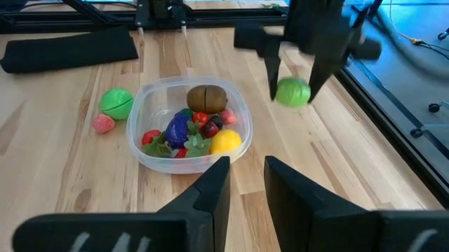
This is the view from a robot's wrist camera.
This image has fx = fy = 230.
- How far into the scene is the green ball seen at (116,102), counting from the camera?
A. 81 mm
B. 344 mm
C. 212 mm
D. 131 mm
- B
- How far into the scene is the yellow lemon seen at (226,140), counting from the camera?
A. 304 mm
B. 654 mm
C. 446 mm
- A
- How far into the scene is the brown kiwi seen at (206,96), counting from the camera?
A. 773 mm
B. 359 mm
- B
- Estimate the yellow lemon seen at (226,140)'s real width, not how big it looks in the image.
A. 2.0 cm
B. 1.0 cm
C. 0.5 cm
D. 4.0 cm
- D
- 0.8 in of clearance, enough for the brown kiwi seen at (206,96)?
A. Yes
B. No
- B
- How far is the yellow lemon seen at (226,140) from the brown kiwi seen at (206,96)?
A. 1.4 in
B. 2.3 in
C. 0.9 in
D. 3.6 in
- D
